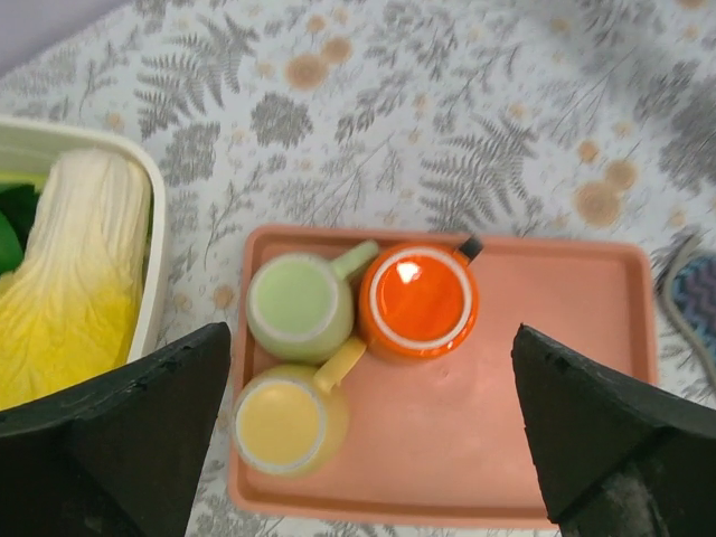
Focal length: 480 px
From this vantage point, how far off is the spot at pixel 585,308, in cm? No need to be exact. 41 cm.
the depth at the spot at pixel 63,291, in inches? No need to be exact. 13 in.
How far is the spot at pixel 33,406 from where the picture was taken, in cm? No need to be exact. 9 cm.
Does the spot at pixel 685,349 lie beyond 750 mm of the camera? No.
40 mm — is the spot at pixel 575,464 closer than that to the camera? No.
